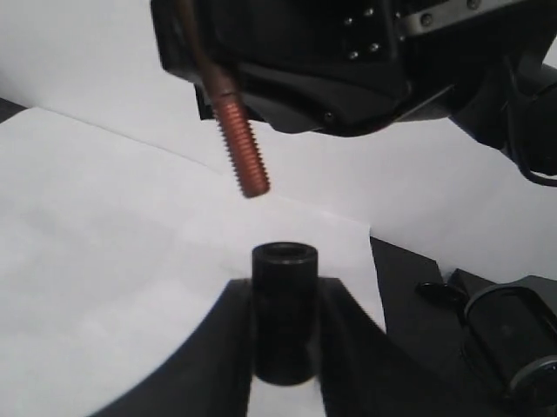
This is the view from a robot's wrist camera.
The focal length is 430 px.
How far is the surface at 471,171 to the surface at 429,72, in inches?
18.8
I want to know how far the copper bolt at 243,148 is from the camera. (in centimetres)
12.9
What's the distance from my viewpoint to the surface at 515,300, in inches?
14.8
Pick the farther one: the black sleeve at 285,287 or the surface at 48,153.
surface at 48,153
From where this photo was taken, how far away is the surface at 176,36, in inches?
5.2
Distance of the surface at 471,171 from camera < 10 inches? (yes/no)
No
